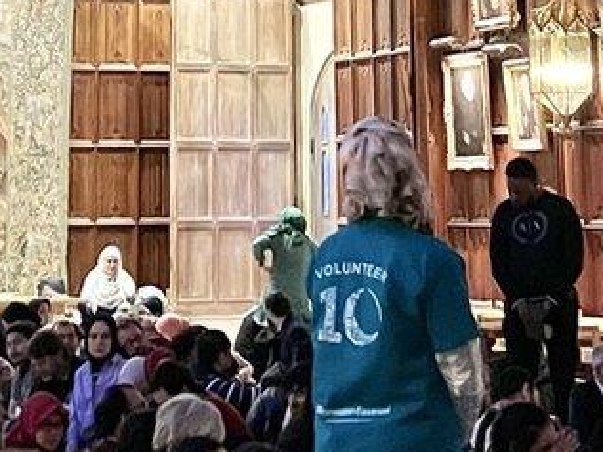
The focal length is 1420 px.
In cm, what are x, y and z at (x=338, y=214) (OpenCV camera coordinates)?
(44, -13, 1664)

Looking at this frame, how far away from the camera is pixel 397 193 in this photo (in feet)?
13.3

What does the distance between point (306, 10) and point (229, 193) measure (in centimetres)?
246

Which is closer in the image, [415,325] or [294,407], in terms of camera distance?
[415,325]

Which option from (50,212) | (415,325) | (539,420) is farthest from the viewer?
(50,212)

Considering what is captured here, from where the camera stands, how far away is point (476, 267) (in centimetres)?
1453

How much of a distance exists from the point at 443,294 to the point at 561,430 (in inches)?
98.2

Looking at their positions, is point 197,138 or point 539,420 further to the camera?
point 197,138

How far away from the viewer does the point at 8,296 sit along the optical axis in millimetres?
16669

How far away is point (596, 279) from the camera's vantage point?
42.5 feet

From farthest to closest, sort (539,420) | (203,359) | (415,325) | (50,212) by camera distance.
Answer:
(50,212)
(203,359)
(539,420)
(415,325)

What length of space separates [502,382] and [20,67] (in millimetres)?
11234

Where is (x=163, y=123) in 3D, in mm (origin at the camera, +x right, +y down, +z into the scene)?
(-1702, -1270, 17559)

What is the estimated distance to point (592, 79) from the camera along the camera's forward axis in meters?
12.9

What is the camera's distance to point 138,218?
57.1ft

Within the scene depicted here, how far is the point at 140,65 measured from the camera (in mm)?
17495

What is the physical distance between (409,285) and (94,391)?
15.4ft

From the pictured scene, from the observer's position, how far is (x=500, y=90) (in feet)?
46.5

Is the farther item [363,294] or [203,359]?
[203,359]

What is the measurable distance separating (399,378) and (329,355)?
0.82ft

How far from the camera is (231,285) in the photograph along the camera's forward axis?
1731 centimetres

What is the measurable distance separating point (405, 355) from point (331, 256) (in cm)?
39

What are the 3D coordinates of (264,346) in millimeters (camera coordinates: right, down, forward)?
(-281, 915, 10789)
